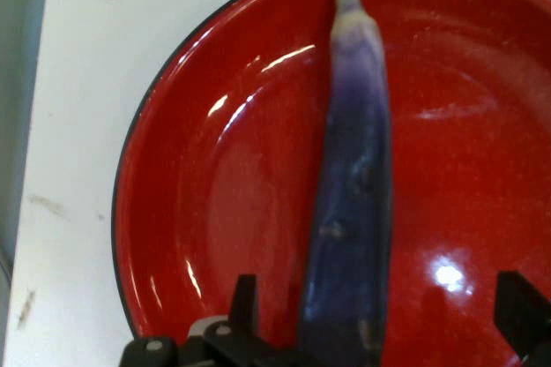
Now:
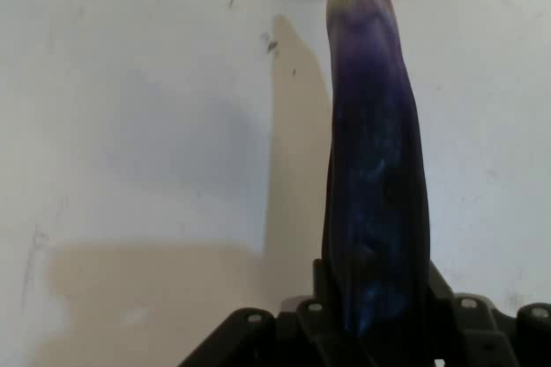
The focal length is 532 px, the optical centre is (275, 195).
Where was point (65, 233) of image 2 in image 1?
out of view
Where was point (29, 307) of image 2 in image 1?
out of view
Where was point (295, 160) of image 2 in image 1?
out of view
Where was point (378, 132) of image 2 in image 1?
moved
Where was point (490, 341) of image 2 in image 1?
on the gripper
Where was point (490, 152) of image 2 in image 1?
out of view
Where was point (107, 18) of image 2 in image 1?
out of view
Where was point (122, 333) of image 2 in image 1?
out of view
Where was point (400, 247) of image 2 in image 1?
moved
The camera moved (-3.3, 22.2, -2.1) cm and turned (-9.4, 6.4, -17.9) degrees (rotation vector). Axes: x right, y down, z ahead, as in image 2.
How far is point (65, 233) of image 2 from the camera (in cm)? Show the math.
In image 1: out of view, so can't triangulate
Estimated depth ≈ 26.3 cm
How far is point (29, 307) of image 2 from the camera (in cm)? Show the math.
In image 1: out of view, so can't triangulate
Estimated depth ≈ 26.0 cm
